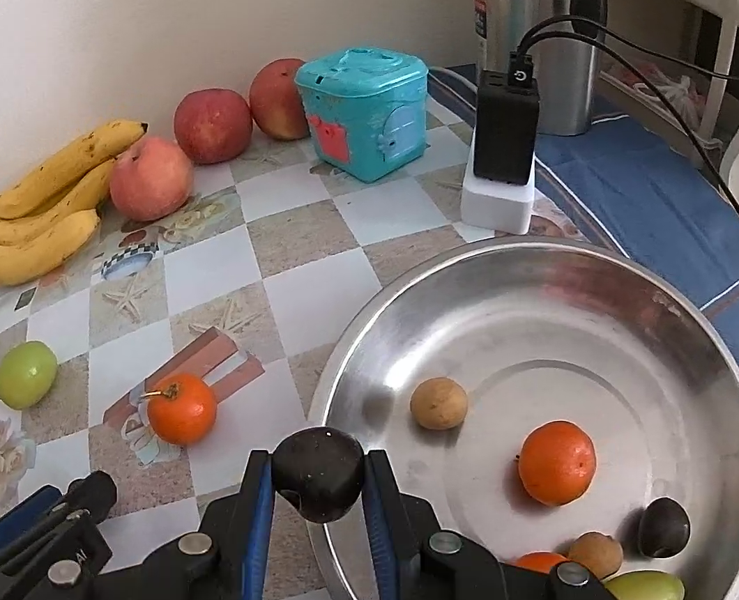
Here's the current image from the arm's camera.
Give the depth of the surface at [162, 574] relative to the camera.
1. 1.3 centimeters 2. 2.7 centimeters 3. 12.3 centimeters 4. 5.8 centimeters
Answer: 4. 5.8 centimeters
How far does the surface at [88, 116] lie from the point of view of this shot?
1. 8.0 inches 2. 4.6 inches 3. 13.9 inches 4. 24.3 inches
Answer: 3. 13.9 inches
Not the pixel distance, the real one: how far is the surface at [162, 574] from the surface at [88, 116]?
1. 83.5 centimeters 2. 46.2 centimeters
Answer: 2. 46.2 centimeters
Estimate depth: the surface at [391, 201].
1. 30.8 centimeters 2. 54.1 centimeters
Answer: 1. 30.8 centimeters
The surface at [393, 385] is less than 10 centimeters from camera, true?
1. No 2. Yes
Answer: 1. No
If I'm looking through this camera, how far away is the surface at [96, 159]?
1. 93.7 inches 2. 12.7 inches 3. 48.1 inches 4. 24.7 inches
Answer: 2. 12.7 inches
